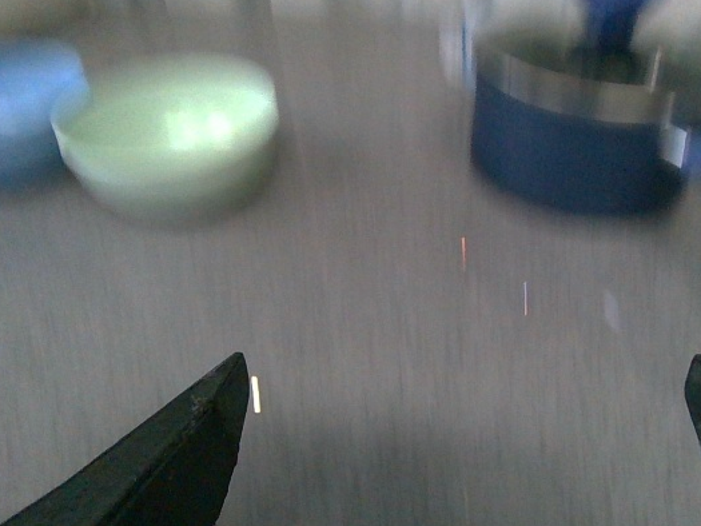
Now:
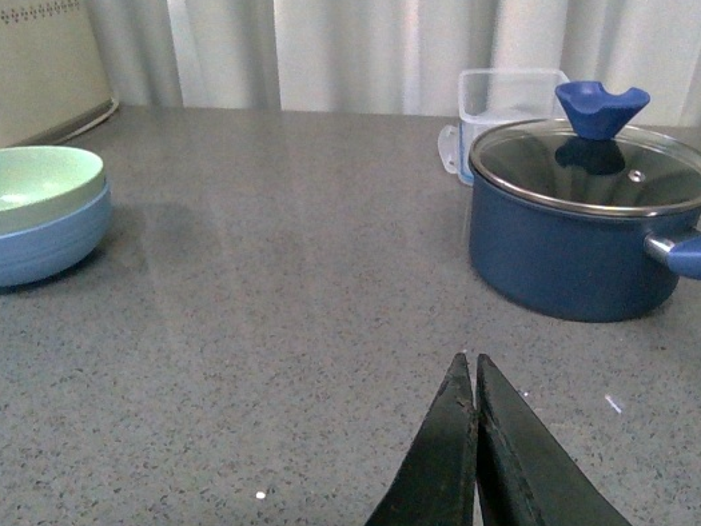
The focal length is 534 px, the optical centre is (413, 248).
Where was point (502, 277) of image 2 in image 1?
[504, 187]
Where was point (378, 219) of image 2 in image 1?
[374, 124]
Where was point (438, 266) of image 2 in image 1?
[437, 174]
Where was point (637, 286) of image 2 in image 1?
[644, 200]
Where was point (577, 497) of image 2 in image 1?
on the gripper
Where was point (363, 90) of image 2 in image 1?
out of view
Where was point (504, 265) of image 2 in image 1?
[506, 174]
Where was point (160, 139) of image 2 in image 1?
[140, 33]
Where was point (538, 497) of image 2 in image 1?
on the gripper
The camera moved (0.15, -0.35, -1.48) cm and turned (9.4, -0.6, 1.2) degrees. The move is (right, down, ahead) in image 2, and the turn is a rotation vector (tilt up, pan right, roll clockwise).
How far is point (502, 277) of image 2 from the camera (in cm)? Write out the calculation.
Match in image 1: (504, 187)
Lens distortion: small
Without the rotation = (504, 187) rotated by (-9.4, 0.6, -1.2) degrees = (509, 273)
Shift in x = 509 − 502 = 7 px, too small to triangulate
Estimated depth ≈ 37.6 cm
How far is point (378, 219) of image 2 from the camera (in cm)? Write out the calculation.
Match in image 1: (374, 124)
Lens distortion: small
Without the rotation = (374, 124) rotated by (-9.4, 0.6, -1.2) degrees = (379, 215)
Shift in y = 215 − 219 = -4 px, too small to triangulate
Estimated depth ≈ 49.2 cm
